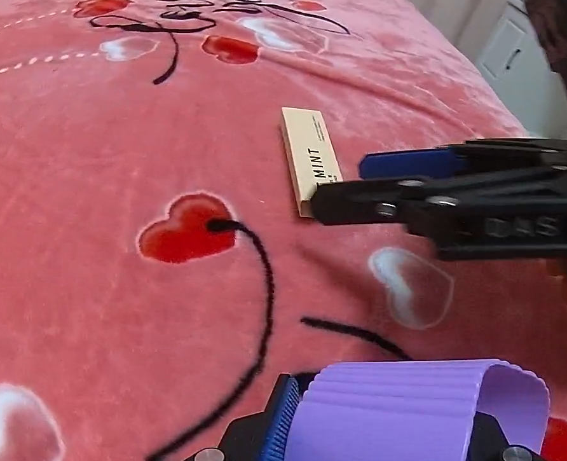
Next, the distance between the ribbed purple cup at (394, 460) and the spot at pixel (478, 128).
(1) 72.5 cm
(2) 16.5 cm
(3) 34.6 cm

(3)

Judging by depth only, is the ribbed purple cup at (394, 460) nearer to the viewer than the pink heart-print bedspread at (45, 161)?
(1) No
(2) Yes

(2)

how far between the spot at pixel (52, 418) and the pink heart-print bedspread at (45, 161)
(1) 7.6 cm
(2) 15.9 cm

(2)

between the spot at pixel (558, 4) and the spot at pixel (170, 412) which is further from camera
(1) the spot at pixel (558, 4)
(2) the spot at pixel (170, 412)

(2)

Of the two, the spot at pixel (327, 152) and the spot at pixel (52, 418), which is closest to the camera?
(1) the spot at pixel (327, 152)
(2) the spot at pixel (52, 418)

(2)

If I'm looking through this camera, how far away is the spot at pixel (478, 128)?
(1) 33.8 cm
(2) 23.0 cm
(3) 10.6 cm
(4) 15.6 cm

(1)

In this picture, how far from the camera is the spot at pixel (434, 330)?
(1) 17.6 cm
(2) 35.5 cm

(1)

